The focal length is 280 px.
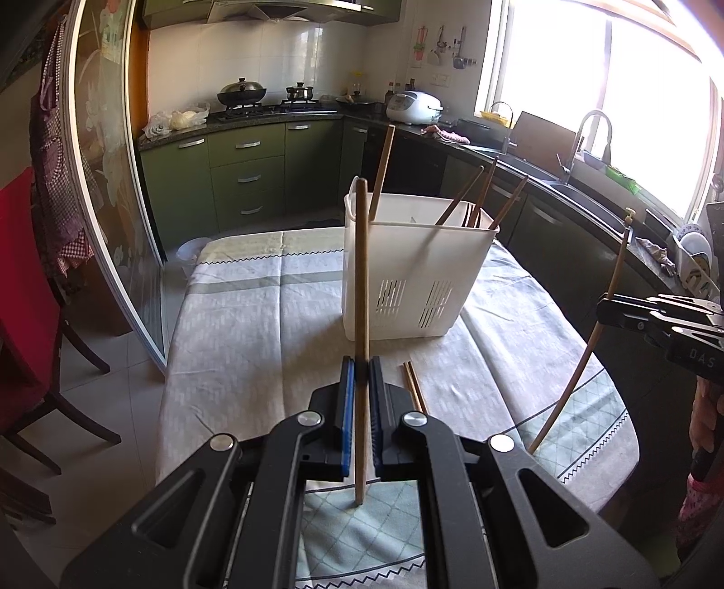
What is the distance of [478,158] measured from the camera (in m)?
0.922

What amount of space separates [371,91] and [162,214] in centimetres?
180.4

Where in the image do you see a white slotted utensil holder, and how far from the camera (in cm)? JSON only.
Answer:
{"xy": [416, 272], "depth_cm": 25.9}

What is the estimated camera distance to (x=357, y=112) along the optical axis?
5.241 ft

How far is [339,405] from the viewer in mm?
89

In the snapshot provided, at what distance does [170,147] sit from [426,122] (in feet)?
4.790

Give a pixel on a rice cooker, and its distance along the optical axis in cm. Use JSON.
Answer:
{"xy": [414, 106], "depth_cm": 128.4}

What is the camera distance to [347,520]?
0.179 metres

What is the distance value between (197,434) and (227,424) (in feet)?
0.112

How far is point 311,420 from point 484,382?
282mm

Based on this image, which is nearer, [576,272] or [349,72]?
[576,272]

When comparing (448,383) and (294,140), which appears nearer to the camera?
(448,383)

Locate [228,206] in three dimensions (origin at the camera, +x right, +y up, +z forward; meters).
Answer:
(-0.822, 0.568, 1.549)

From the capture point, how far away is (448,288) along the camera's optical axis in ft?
0.922

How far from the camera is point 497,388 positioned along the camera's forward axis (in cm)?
29.2

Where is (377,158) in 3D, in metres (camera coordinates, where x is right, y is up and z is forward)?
(0.100, 0.777, 1.427)

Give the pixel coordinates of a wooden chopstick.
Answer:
(360, 290)

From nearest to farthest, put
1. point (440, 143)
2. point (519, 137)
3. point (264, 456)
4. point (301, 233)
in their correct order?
point (264, 456), point (301, 233), point (440, 143), point (519, 137)

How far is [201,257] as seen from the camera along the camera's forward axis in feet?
1.370

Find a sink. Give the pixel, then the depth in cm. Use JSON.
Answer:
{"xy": [588, 203], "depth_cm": 87.2}

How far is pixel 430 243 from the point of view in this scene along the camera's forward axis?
23.5cm
